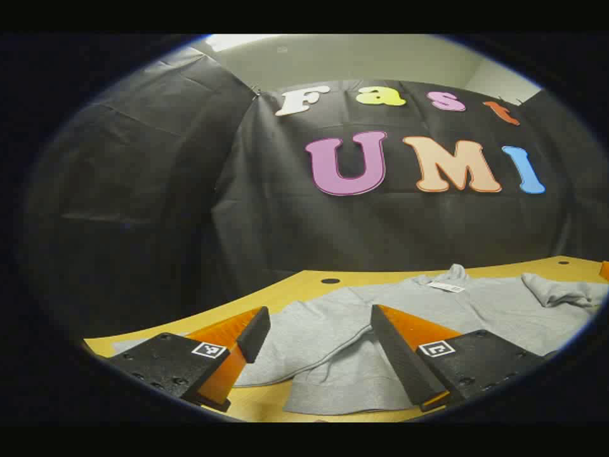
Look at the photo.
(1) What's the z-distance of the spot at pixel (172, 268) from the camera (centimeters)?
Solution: 58.8 centimeters
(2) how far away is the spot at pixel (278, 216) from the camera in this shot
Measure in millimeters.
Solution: 792 millimeters
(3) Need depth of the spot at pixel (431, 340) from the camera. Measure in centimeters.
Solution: 7.1 centimeters
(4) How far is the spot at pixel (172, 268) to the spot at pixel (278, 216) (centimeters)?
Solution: 46.3 centimeters
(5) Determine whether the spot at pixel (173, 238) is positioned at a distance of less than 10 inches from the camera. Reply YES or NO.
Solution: NO
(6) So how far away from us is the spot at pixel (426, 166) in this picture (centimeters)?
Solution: 60.2 centimeters
